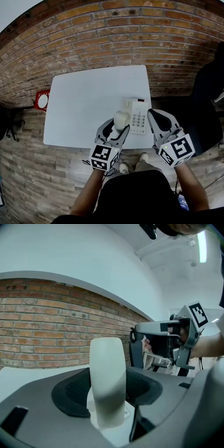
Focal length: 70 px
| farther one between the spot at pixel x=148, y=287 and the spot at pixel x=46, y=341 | spot at pixel x=148, y=287 |
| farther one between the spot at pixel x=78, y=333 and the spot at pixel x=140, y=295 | spot at pixel x=140, y=295 |
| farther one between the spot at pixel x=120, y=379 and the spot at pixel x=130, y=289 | spot at pixel x=130, y=289 |
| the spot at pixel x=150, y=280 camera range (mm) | 1141 |
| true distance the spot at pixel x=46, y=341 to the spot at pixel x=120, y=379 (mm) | 548 |
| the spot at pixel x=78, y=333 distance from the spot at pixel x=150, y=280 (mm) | 1830 |
